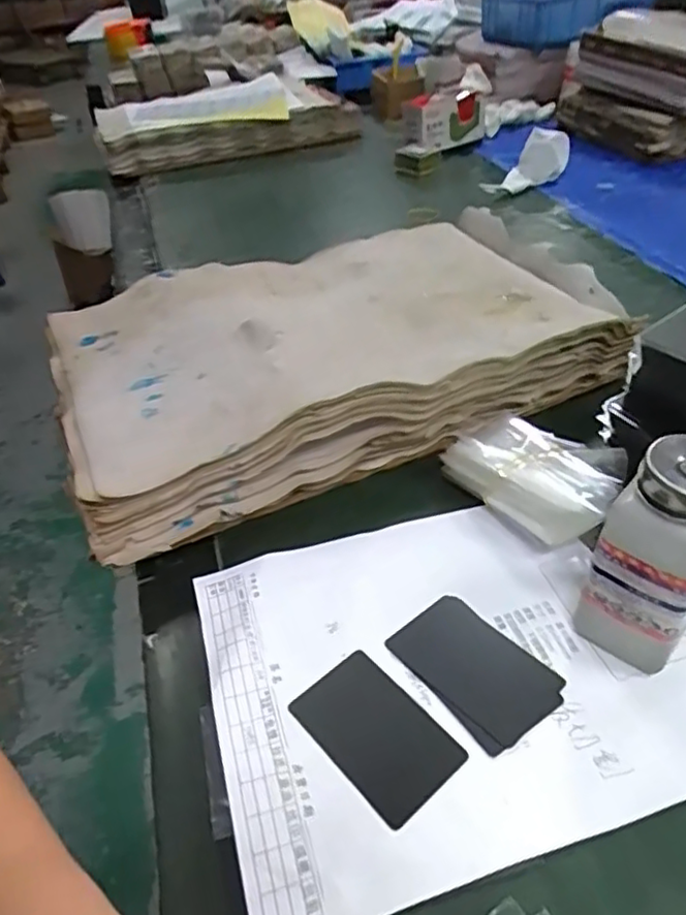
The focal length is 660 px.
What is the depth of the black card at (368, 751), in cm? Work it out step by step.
Edge pixels: (318, 680), (433, 794)
Real size ~ 8.5 cm
Apparent size = sqrt((433 - 318)**2 + (794 - 680)**2) = 162 px
Distance = focal length * real size / apparent size = 660 * 8.5 / 162 = 34.6 cm
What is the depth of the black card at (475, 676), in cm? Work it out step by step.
Edge pixels: (425, 610), (536, 725)
Real size ~ 9.1 cm
Apparent size = sqrt((536 - 425)**2 + (725 - 610)**2) = 160 px
Distance = focal length * real size / apparent size = 660 * 9.1 / 160 = 37.5 cm
